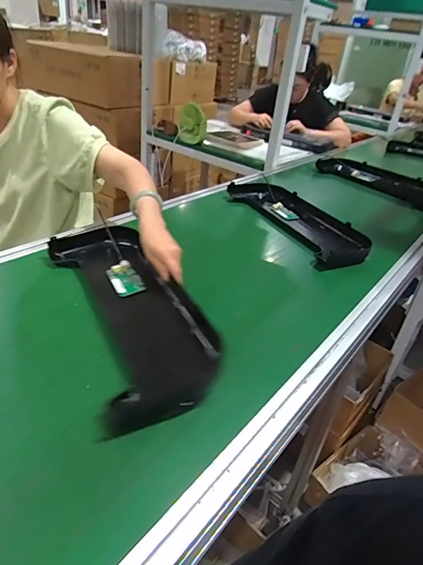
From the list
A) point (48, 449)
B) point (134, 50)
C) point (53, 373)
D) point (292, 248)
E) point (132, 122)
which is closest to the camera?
point (48, 449)

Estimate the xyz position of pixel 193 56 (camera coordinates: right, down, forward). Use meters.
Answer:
(-0.112, -1.412, 2.470)

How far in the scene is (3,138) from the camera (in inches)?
37.97

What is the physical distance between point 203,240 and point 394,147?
5.167 feet

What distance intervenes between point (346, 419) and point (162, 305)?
0.831 metres

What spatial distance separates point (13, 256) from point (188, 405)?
52.9 centimetres

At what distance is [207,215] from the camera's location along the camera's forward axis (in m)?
1.233

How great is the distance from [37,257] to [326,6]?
1.348 meters

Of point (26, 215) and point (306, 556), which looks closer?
point (306, 556)

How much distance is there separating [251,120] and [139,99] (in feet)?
1.931

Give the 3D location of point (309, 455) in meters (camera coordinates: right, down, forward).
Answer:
(0.304, 0.533, 1.221)

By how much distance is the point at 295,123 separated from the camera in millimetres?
1976

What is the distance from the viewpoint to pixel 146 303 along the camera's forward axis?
0.710m

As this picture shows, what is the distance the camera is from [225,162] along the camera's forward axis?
1.822 metres

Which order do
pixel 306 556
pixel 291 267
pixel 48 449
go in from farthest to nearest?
pixel 291 267 → pixel 48 449 → pixel 306 556

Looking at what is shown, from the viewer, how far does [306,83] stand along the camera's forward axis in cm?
194.0

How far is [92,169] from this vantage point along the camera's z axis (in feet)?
3.076

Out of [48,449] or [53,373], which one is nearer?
[48,449]

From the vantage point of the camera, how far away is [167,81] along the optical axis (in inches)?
93.66

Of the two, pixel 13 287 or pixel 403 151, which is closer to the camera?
pixel 13 287

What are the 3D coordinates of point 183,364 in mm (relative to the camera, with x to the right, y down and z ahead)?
(-41, 123, 591)

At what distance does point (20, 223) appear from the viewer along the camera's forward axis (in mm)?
1025

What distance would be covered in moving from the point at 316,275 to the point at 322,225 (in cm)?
28.4
